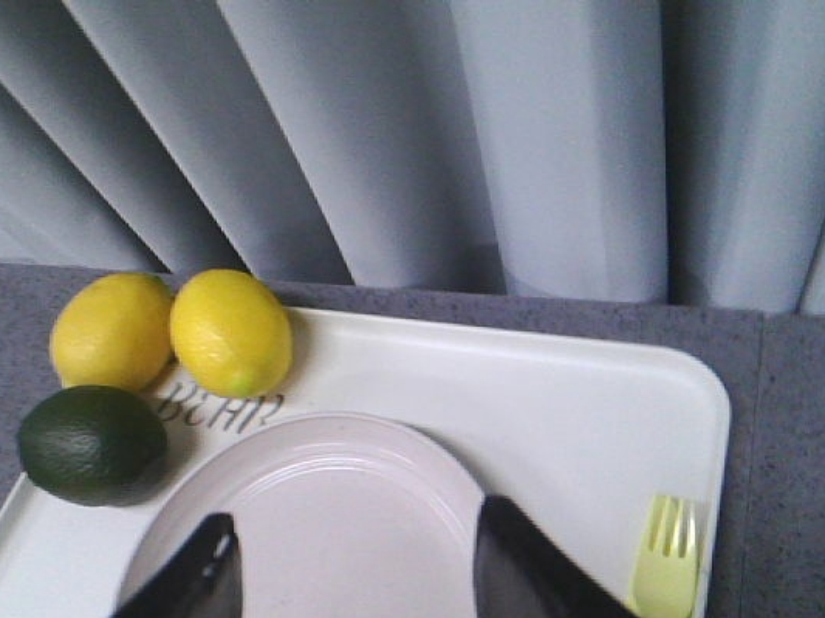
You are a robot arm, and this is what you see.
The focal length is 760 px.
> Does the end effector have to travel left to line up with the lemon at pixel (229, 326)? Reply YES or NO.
YES
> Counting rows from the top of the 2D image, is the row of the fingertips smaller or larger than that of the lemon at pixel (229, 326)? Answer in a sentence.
The row number is larger for the fingertips.
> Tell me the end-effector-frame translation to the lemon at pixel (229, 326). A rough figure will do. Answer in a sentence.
Go 7 cm left, 6 cm down and 28 cm forward.
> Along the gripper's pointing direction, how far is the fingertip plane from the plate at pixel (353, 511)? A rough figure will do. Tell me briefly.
About 24 cm.
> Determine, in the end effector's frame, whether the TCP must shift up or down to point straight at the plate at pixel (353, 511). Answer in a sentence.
For pointing at the plate at pixel (353, 511), the required vertical shift in the gripper's frame is down.
